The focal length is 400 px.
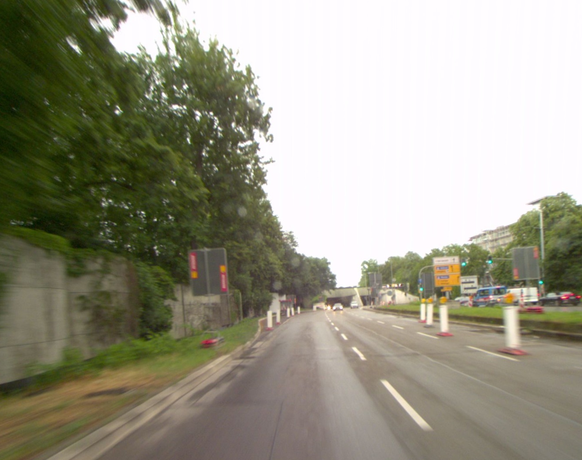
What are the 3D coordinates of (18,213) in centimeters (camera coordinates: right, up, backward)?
(-433, 20, -674)

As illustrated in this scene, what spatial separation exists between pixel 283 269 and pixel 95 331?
62275 mm

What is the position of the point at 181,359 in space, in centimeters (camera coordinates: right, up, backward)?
(-330, -390, -1161)

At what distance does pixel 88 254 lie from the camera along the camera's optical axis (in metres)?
14.8

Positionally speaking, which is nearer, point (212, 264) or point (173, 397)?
point (173, 397)

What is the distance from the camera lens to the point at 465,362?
31.6 ft

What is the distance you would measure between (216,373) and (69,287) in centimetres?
769

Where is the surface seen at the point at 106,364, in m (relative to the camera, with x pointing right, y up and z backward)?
(-5.00, -3.66, -10.52)

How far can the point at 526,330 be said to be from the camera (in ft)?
52.2

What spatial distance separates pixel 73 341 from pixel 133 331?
2.88m

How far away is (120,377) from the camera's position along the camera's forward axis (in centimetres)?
945

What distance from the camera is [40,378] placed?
10.4 m

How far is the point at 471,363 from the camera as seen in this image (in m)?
9.47

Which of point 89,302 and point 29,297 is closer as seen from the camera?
point 29,297

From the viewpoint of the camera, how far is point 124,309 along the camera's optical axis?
1606 centimetres

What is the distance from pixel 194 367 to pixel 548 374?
26.5 ft

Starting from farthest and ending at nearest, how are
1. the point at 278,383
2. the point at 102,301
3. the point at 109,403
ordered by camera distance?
the point at 102,301 → the point at 278,383 → the point at 109,403

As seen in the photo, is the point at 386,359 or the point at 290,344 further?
the point at 290,344

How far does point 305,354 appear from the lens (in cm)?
1254

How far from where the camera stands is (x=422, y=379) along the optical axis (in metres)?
7.88

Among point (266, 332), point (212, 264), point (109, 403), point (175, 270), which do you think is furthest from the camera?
point (175, 270)

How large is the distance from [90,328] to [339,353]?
907 centimetres

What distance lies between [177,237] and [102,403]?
74.8 feet
